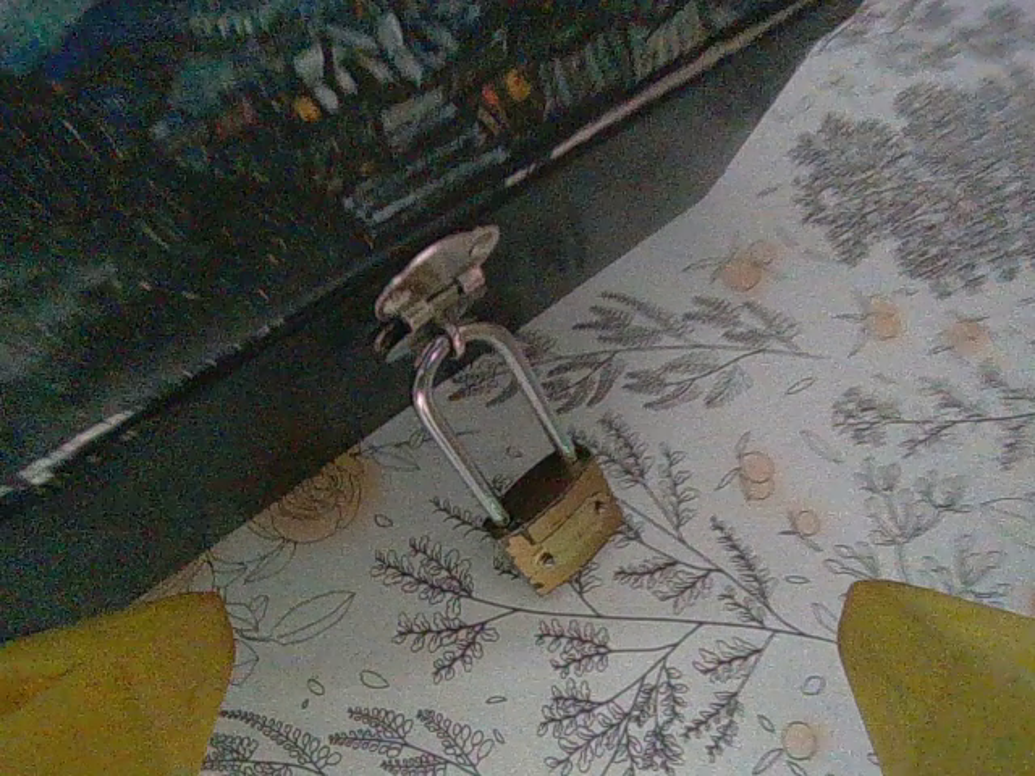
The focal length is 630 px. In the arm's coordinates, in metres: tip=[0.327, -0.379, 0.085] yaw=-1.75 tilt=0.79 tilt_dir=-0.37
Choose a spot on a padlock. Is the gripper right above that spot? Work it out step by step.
Padlock: pixel (558, 518)
Going straight down, the gripper lands at: (483, 612)
Gap right in the picture ≈ 0.015 m
Gap up in the picture ≈ 0.020 m
Picture right, in the arm's axes = (cos(yaw), sin(yaw)) = (cos(-1.75), sin(-1.75)) = (-0.178, -0.984)
Picture up, in the arm's axes = (-sin(yaw), cos(yaw)) = (0.984, -0.178)
Move = gap right × picture right + gap up × picture up = 0.015 × (-0.178, -0.984) + 0.020 × (0.984, -0.178) = (0.017, -0.018) m
Goal = tip + move = (0.327, -0.379) + (0.017, -0.018) = (0.344, -0.397) m
Distance to move = √(0.017² + (-0.018)²) = 0.025 m
Lined up (within 0.02 m)? 0.025 ≥ 0.02, so no
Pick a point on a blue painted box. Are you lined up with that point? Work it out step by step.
Blue painted box: pixel (194, 194)
Going straight down, the gripper lands at: (483, 612)
Gap right in the picture ≈ -0.050 m
Gap up in the picture ≈ 0.055 m
Picture right, in the arm's axes = (cos(yaw), sin(yaw)) = (cos(-1.75), sin(-1.75)) = (-0.178, -0.984)
Picture up, in the arm's axes = (-sin(yaw), cos(yaw)) = (0.984, -0.178)
Move = gap right × picture right + gap up × picture up = -0.050 × (-0.178, -0.984) + 0.055 × (0.984, -0.178) = (0.063, 0.039) m
Goal = tip + move = (0.327, -0.379) + (0.063, 0.039) = (0.390, -0.340) m
Distance to move = √(0.063² + 0.039²) = 0.074 m
Lined up (within 0.02 m)? 0.074 ≥ 0.02, so no
